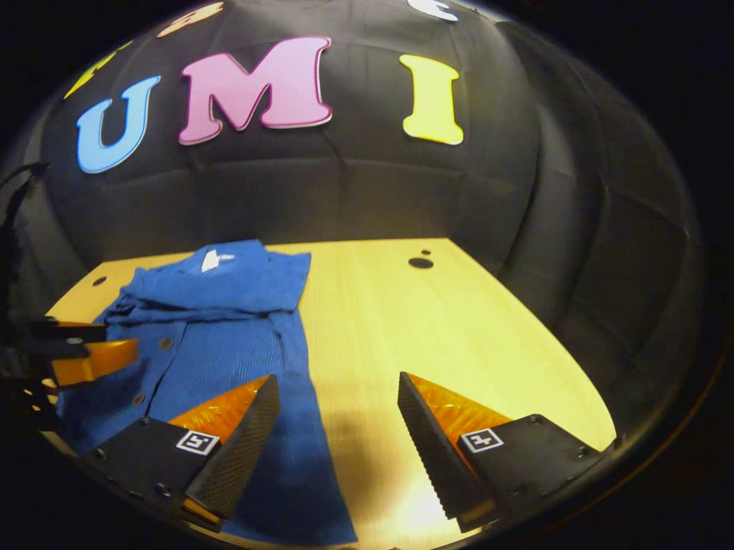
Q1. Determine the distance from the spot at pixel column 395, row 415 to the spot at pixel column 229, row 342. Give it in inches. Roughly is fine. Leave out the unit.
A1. 8

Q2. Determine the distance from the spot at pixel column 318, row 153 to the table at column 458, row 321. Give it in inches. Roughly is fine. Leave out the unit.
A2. 18

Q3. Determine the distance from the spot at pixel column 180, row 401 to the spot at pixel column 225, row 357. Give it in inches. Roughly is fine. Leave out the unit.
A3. 3

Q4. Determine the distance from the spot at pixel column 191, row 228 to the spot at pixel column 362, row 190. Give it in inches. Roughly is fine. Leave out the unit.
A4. 18

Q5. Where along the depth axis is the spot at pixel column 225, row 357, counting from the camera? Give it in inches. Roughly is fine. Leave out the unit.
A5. 9

